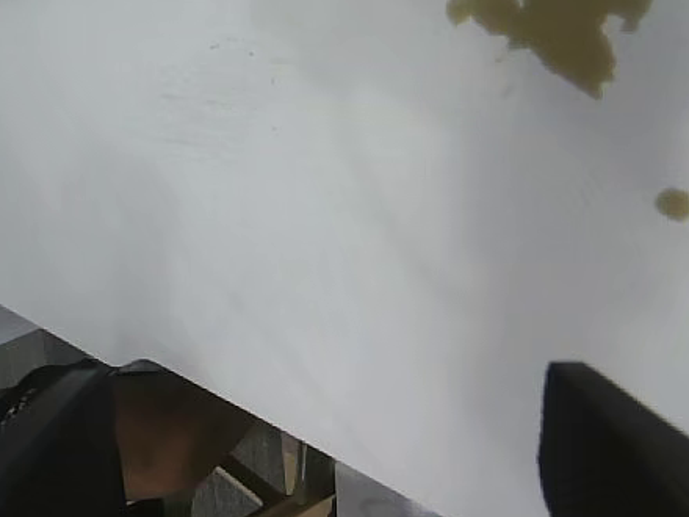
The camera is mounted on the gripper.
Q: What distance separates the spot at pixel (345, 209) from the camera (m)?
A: Close to 0.366 metres.
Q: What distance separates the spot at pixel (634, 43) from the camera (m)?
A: Close to 0.263 metres.
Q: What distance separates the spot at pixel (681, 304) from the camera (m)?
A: Close to 0.281 metres.
